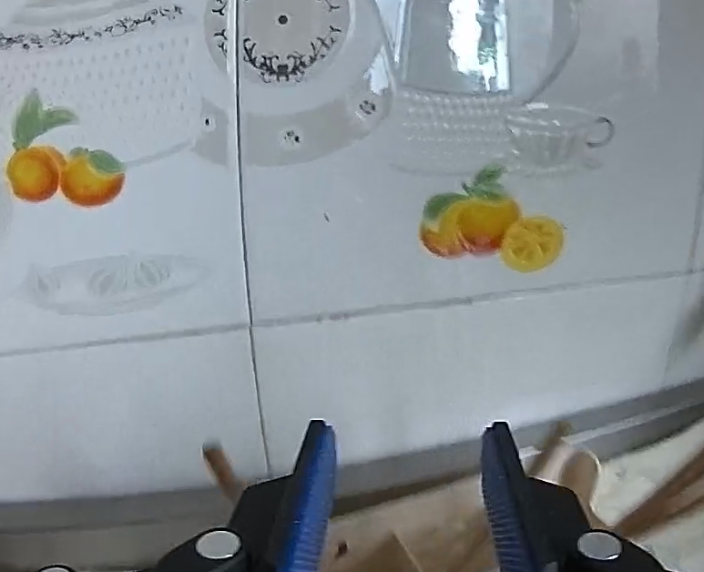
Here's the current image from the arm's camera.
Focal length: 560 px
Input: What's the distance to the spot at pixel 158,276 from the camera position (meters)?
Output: The spot at pixel 158,276 sits about 0.285 m away.
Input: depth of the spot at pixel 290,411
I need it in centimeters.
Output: Looks like 33.4 cm.
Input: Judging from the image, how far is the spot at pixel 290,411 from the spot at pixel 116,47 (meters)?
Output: The distance is about 0.227 m.
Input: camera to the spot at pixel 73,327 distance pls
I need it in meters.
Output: Somewhere near 0.282 m.
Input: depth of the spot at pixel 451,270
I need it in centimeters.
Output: Roughly 32.7 cm.
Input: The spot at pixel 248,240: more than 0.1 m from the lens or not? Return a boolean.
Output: True
